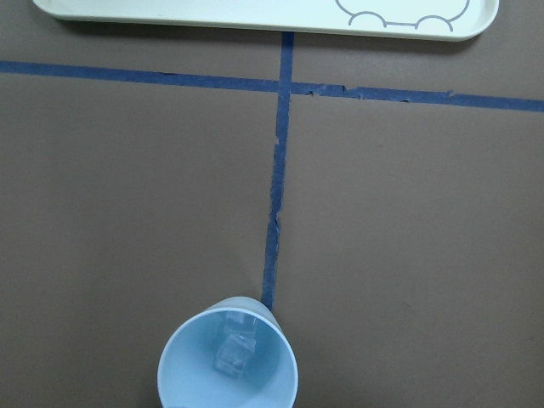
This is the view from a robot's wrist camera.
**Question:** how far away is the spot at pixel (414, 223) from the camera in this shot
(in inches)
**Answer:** I'd estimate 12.1 inches.

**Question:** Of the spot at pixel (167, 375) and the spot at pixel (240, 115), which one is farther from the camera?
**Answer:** The spot at pixel (240, 115) is further.

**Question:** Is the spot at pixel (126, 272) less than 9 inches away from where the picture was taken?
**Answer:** nope

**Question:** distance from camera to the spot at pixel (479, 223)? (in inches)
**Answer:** 12.1 inches.

